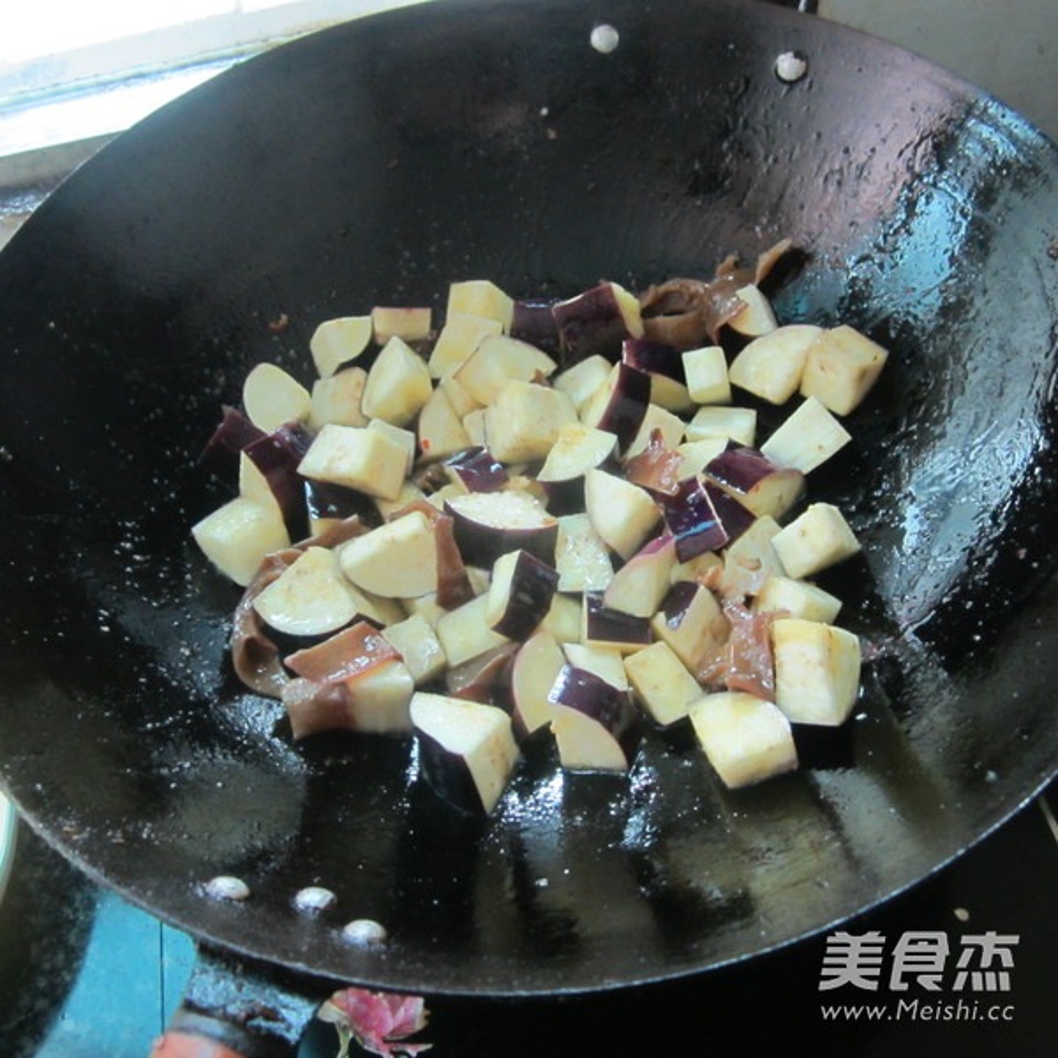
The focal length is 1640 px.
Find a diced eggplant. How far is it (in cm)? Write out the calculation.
Position in the image: (464, 750)
Edges: (422, 692), (498, 801)
Size in pixels = sqrt((498 - 422)**2 + (801 - 692)**2) = 133 px
Physical size ~ 3.7 cm
Depth = focal length * physical size / size in pixels = 1640 * 3.7 / 133 = 45.6 cm
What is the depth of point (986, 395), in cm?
49.6
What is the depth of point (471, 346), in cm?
54.8
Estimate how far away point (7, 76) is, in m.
0.624
